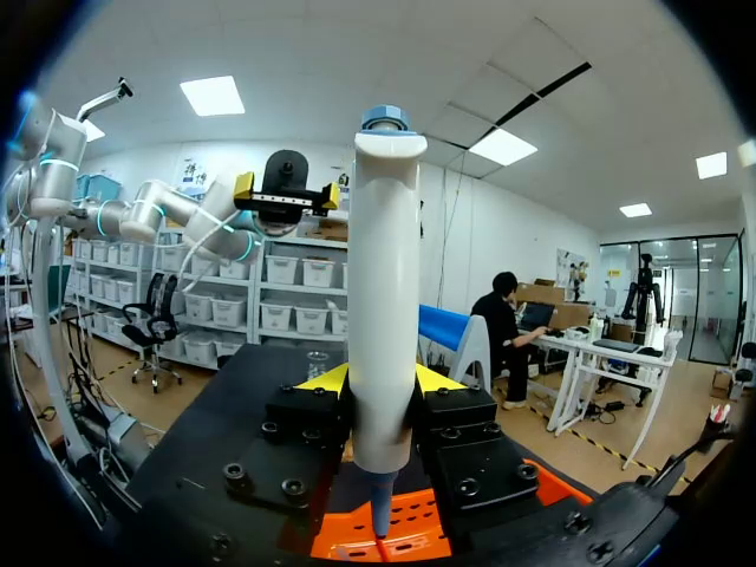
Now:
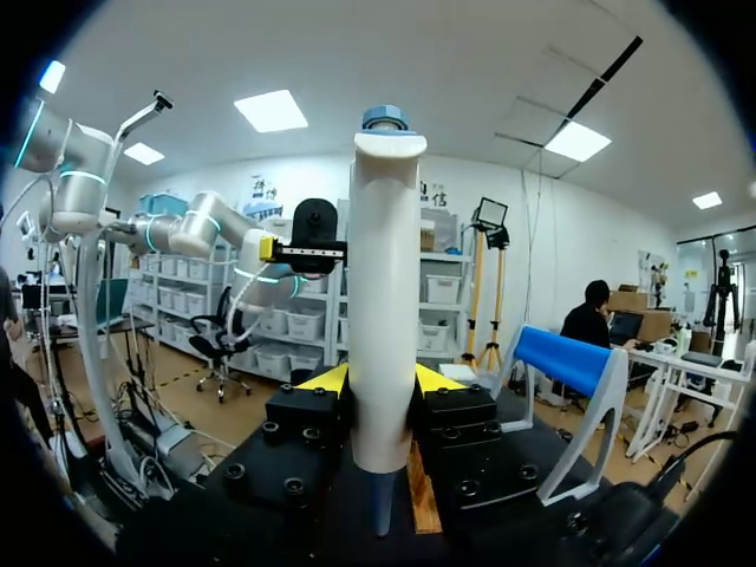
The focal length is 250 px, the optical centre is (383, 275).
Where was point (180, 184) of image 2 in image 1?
[114, 165]
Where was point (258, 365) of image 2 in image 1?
[186, 353]
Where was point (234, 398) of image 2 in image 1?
[167, 388]
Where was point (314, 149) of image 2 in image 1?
[246, 136]
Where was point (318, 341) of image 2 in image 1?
[240, 327]
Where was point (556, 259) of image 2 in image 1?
[471, 252]
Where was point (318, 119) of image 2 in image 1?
[255, 107]
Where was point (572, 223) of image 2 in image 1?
[489, 221]
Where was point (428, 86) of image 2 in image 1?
[363, 86]
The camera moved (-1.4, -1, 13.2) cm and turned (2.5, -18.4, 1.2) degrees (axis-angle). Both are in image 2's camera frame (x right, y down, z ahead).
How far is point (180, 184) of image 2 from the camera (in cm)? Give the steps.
Same point in image 1: (114, 165)
Lens distortion: too large to triangulate
Estimated depth ~ 284.9 cm
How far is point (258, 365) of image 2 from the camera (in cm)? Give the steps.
Same point in image 1: (186, 353)
Lens distortion: too large to triangulate
Estimated depth ~ 210.7 cm
